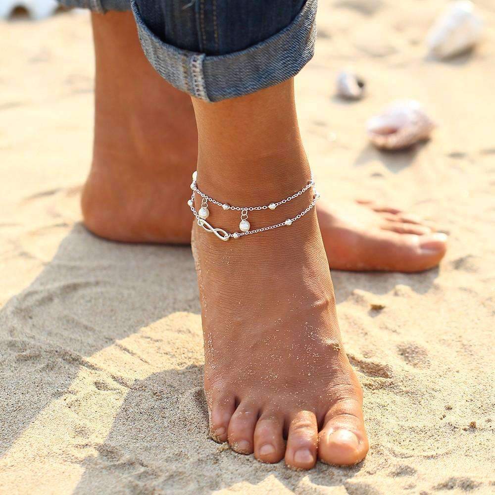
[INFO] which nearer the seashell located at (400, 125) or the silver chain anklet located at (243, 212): the silver chain anklet
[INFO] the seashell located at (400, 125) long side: 5 cm
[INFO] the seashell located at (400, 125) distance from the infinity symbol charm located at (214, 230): 33 cm
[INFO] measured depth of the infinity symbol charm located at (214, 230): 53 cm
